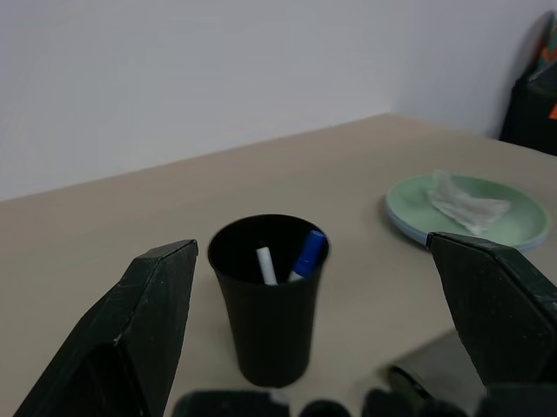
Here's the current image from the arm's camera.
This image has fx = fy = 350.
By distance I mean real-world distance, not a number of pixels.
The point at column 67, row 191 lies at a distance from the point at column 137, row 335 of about 52.9 centimeters.
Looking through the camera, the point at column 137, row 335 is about 6.4 centimeters away.
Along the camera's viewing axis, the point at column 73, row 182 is 58.9 centimeters out.
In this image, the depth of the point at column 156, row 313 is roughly 7.2 centimeters.
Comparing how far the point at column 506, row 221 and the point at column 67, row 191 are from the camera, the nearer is the point at column 506, row 221.
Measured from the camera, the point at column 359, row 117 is 87.2 centimeters away.
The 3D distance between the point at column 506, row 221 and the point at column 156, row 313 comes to 45.2 centimeters.
